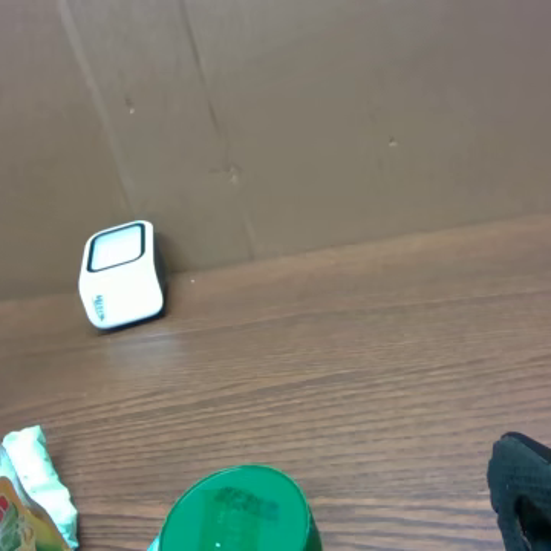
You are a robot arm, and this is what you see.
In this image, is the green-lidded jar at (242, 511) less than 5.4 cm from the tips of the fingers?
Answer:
nope
